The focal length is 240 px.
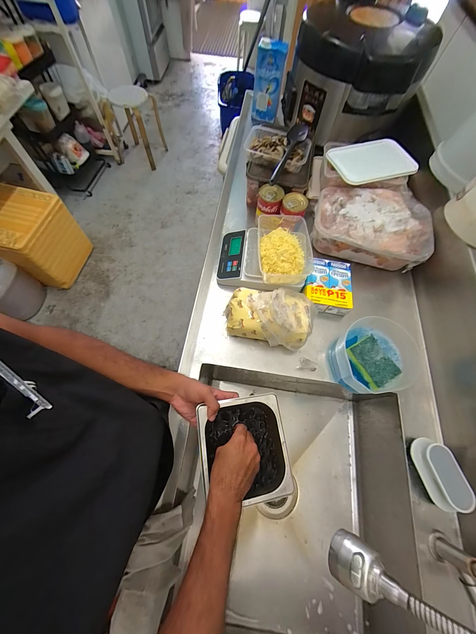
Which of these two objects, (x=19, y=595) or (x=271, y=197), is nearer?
(x=19, y=595)

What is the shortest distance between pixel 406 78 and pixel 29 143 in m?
1.83

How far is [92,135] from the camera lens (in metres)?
1.58

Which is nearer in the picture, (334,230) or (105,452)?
(105,452)

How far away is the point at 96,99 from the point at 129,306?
1237 millimetres

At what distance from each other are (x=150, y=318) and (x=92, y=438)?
121.1 centimetres

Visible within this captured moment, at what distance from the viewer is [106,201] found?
1693 mm

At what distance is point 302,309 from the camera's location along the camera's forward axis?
49.3 cm

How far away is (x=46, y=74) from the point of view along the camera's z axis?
1.25 metres

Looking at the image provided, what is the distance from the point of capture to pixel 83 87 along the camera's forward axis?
1.34 meters

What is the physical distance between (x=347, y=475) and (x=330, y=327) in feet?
1.30

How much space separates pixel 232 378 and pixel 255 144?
651 mm

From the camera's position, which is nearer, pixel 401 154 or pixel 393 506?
pixel 393 506

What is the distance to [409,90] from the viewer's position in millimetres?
629

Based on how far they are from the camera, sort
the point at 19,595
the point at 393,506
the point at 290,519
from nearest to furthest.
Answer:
the point at 19,595 < the point at 393,506 < the point at 290,519

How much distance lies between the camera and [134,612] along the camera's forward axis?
362mm

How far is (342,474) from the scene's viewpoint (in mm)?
618

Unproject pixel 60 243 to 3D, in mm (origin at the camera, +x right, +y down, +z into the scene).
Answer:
(-990, -412, 1315)

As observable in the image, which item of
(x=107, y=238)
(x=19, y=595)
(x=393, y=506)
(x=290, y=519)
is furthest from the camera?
(x=107, y=238)

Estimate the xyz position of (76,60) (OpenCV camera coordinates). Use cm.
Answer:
(-85.3, -135.8, 124.8)

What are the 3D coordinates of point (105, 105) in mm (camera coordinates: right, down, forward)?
(-819, -1313, 1463)

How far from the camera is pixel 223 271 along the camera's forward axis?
1.957ft

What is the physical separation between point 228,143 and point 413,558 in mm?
1263
